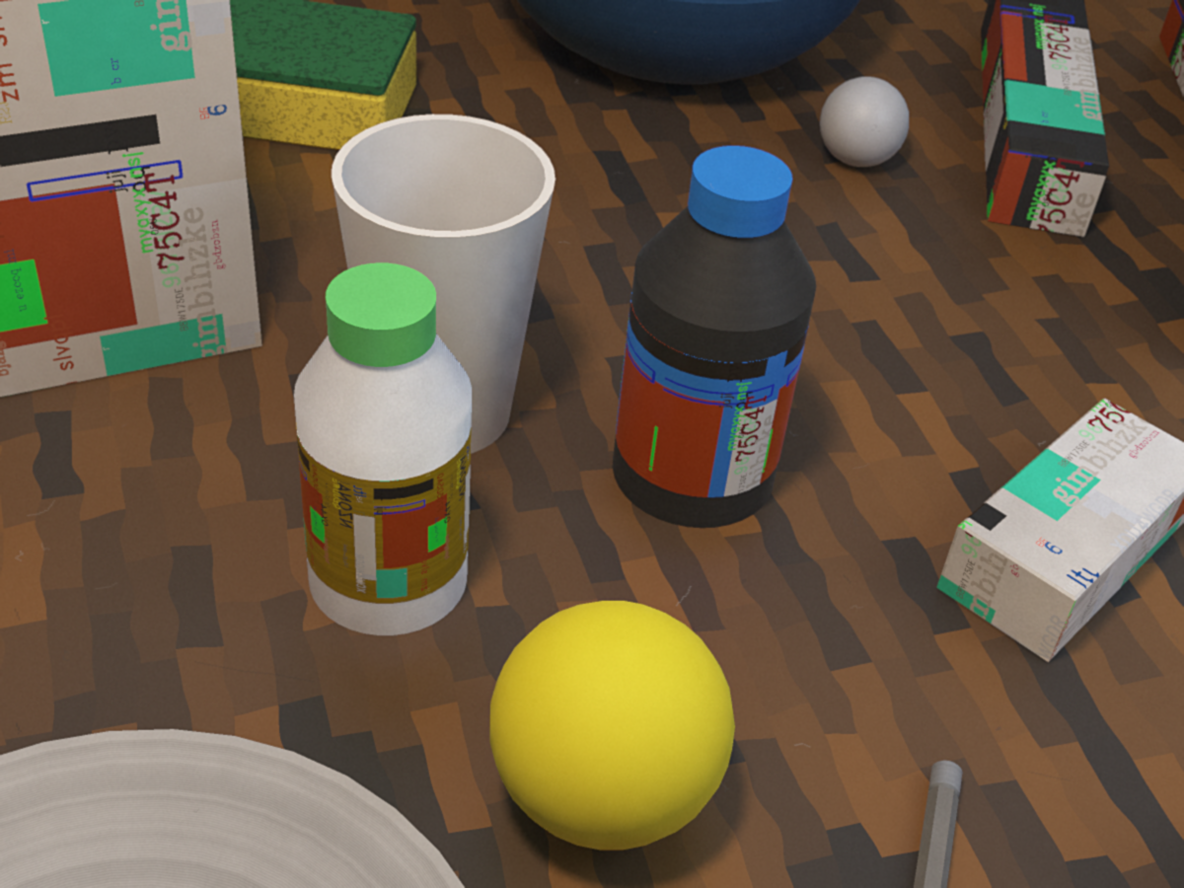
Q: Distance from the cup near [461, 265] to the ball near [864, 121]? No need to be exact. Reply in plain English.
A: Around 271 mm.
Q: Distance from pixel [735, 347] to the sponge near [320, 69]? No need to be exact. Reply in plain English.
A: Around 281 mm.
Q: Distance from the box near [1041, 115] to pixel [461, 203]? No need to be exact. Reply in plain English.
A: Around 288 mm.
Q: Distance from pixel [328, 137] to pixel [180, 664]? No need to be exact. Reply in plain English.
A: Around 291 mm.
